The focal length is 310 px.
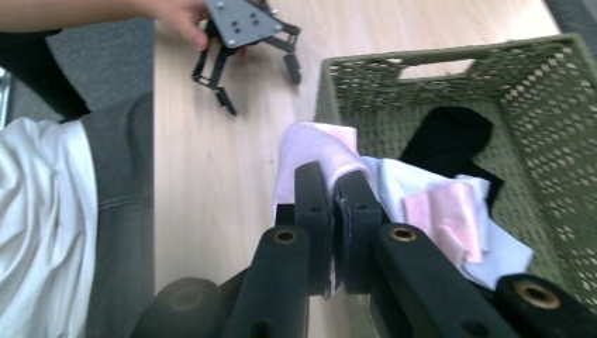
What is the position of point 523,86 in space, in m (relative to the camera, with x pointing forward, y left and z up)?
(0.373, -0.276, 0.101)

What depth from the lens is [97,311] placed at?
401mm

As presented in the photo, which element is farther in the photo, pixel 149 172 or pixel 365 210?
pixel 149 172

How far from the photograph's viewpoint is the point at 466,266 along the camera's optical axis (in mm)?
322

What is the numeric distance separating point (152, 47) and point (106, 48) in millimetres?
192

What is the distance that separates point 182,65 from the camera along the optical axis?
0.438 metres

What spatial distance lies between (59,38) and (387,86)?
149.3 centimetres

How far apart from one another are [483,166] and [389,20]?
0.253 metres

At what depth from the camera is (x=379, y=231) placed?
0.074 meters

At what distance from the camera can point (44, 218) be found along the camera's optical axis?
14.81 inches

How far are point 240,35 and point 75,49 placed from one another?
1.293 m

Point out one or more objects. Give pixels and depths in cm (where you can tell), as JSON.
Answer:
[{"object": "pink sock", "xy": [310, 149]}, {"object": "white cloth", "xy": [404, 178], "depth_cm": 33.7}]

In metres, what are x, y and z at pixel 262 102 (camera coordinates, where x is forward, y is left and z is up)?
(0.417, 0.048, 0.091)

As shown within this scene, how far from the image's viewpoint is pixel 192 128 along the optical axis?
1.332 ft

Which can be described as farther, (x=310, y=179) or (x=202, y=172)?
(x=202, y=172)

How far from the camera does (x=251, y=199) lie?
37.5cm

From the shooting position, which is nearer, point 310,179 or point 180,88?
point 310,179

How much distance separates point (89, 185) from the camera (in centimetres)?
43.3
